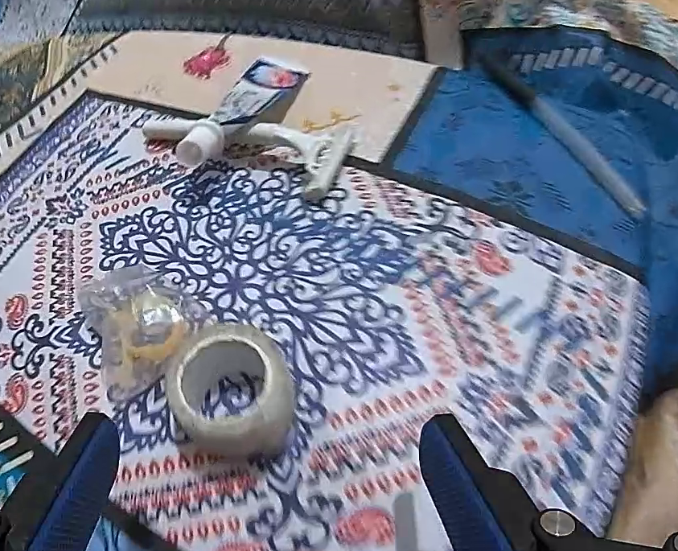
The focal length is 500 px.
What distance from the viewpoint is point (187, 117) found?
24.2cm

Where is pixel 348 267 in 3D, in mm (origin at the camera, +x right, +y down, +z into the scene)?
(4, -3, 186)

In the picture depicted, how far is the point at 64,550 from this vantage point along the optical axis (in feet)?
0.233

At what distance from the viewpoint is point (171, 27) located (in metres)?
0.396

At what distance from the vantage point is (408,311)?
17.5cm

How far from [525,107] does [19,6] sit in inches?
23.59

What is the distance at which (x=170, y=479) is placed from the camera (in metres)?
0.142

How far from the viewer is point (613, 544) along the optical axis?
7.1 centimetres

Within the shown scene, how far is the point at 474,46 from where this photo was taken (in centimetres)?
31.1

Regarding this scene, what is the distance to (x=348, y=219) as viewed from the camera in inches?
7.81

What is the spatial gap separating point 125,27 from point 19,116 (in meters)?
0.216

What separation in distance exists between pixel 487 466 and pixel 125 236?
0.556 ft

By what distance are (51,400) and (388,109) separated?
199 millimetres

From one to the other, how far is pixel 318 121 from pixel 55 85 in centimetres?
18.7

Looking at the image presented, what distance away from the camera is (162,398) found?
0.517 ft

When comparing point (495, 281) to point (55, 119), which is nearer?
point (495, 281)

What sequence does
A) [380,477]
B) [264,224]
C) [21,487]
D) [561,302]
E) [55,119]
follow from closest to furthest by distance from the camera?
[21,487], [380,477], [561,302], [264,224], [55,119]

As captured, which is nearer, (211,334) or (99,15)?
(211,334)

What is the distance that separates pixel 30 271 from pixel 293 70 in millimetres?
167

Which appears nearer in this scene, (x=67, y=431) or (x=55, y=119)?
(x=67, y=431)

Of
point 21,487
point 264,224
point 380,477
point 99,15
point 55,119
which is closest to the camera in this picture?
point 21,487

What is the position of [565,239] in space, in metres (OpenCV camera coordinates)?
(0.095, -0.016, 0.192)

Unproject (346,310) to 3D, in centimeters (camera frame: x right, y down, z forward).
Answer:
(0.3, 1.2, 17.5)
